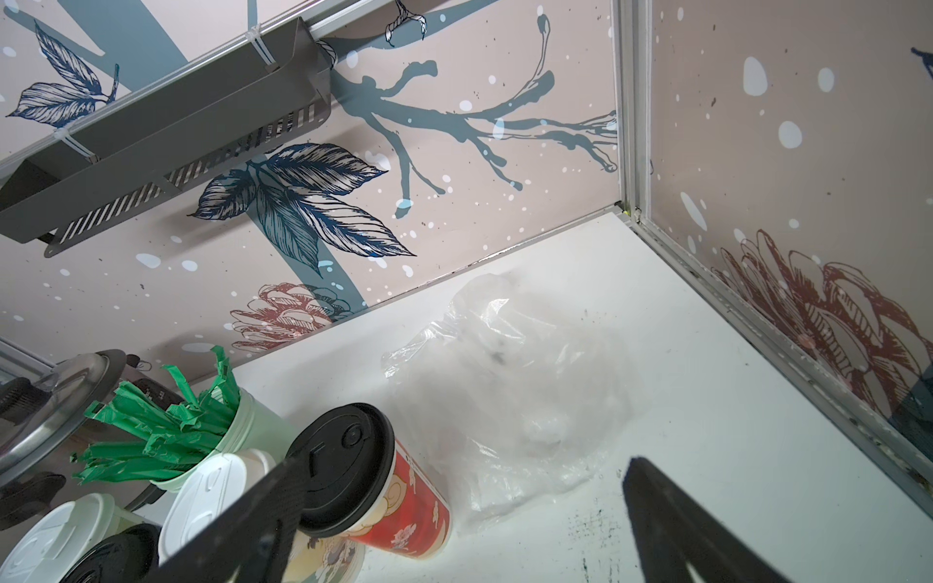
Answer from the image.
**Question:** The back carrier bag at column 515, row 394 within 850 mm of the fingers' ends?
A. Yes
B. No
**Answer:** A

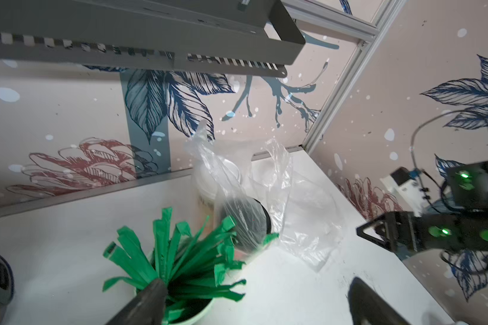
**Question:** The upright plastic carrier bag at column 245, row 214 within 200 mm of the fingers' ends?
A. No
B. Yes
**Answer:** B

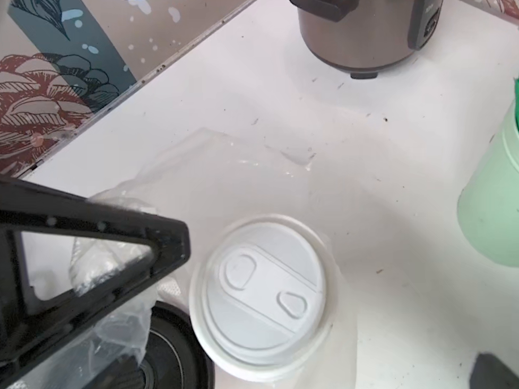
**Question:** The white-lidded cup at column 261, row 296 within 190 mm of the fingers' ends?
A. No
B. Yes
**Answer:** B

